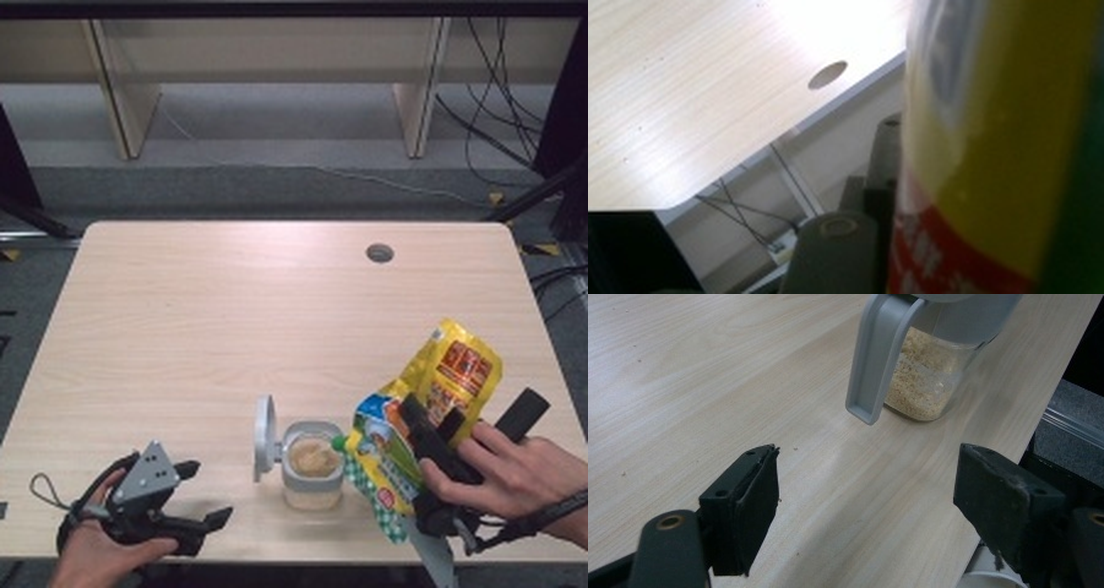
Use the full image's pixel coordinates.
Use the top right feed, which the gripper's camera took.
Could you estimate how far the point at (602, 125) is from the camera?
0.378 meters, roughly.
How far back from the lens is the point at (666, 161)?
Estimated at 0.504 meters.
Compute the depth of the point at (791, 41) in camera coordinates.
About 0.422 meters.
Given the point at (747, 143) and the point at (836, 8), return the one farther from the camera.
The point at (747, 143) sits farther back.
